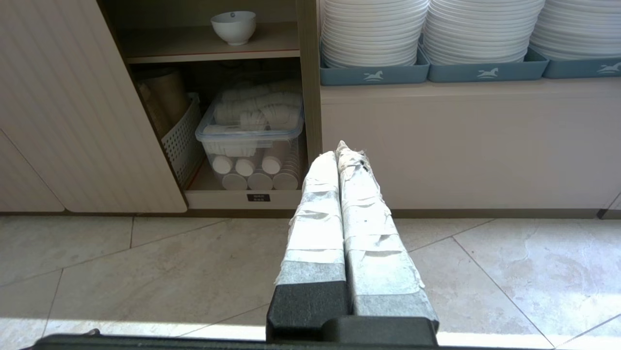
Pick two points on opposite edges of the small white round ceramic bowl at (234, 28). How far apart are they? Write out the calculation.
True size ~ 10.2 cm
Endpoints: (213, 28), (255, 28)
Apparent size = 255 - 213 = 42 px
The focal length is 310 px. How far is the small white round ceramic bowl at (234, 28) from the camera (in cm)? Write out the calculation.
Depth = focal length * true size / apparent size = 310 * 10.2 / 42 = 75.3 cm
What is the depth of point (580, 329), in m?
0.70
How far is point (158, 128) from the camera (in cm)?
91.5
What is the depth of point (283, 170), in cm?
92.5
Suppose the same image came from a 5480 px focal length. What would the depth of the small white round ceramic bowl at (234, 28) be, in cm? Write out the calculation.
Depth = focal length * true size / apparent size = 5480 * 10.2 / 42 = 1330.9 cm
